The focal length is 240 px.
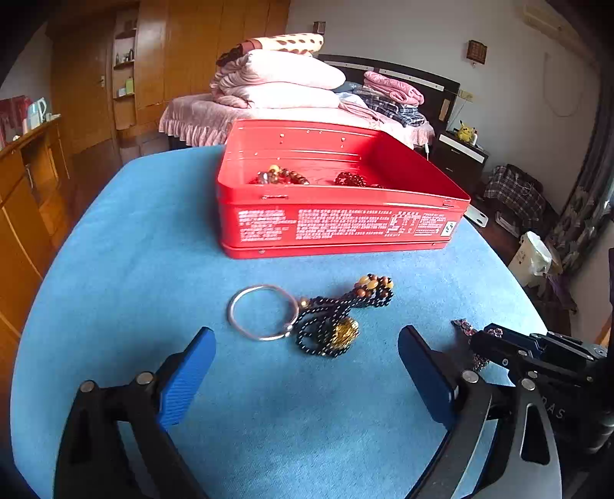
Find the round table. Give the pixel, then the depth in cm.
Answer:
[127, 246], 18.4 cm

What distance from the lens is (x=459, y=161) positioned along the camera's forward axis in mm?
1611

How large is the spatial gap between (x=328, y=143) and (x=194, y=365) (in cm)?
36.5

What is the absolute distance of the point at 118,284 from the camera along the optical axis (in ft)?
0.503

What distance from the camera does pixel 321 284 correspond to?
0.184 meters

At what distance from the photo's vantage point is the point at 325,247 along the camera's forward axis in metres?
0.201

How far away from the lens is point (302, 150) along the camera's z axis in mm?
351

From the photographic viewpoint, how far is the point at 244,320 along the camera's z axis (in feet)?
0.504

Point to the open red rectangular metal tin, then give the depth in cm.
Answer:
(338, 227), 18.8 cm

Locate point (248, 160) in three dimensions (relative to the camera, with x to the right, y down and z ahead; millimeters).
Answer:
(-91, -158, 338)

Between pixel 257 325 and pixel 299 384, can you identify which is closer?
pixel 299 384

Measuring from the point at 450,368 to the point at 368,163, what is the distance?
38.2 centimetres

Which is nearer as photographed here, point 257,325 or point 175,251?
point 257,325

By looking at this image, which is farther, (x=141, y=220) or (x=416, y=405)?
(x=141, y=220)

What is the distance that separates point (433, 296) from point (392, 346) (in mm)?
71

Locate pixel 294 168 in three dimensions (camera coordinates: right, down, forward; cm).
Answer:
(-1.9, -13.8, 33.1)

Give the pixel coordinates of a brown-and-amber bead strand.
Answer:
[284, 174]

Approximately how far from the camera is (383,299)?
6.41 inches

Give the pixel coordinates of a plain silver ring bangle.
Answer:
[263,317]

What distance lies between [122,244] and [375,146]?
1.296 feet

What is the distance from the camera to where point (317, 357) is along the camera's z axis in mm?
141

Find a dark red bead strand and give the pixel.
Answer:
(351, 179)
